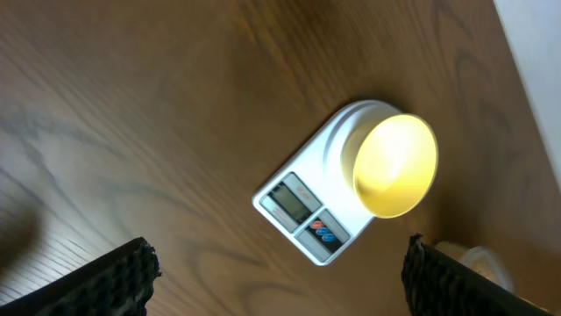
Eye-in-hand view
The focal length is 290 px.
My fingers vs the red button near [316, 225]: how far apart, left to right? right 1.7 in
Should the end effector go left or right so it's aligned with the white rounded digital kitchen scale near [307, 200]? right
How far in the gripper's pointing direction does the red button near [316, 225] lie beyond the fingertips? 8.9 in
How far should you strafe to line up with the pale yellow bowl near [394, 168]? right 5.6 in
gripper pushed 6 in where it points... still short of the white rounded digital kitchen scale near [307, 200]? Yes or no? yes
I'd like the distance from the camera to the pale yellow bowl near [394, 168]. 14.3 in
